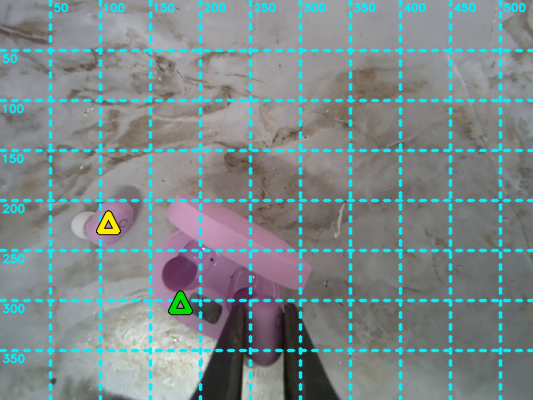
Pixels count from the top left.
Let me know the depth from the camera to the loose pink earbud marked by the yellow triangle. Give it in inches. 4.5
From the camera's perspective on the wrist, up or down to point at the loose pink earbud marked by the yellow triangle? up
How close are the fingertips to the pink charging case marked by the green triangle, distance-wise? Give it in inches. 1.5
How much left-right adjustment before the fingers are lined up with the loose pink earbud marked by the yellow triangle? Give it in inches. 2.7 to the left
